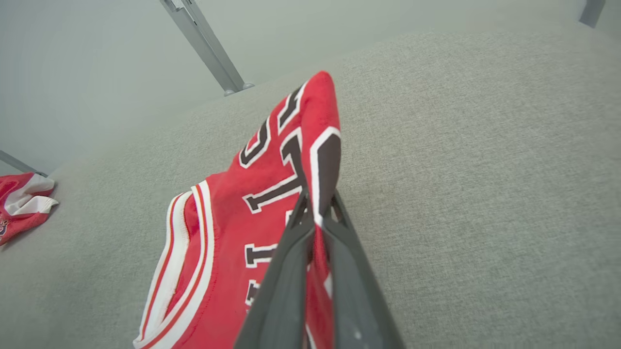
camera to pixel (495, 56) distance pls 26.5 centimetres
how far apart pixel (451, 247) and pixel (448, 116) 13.1 centimetres
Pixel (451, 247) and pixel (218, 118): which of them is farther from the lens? pixel (218, 118)
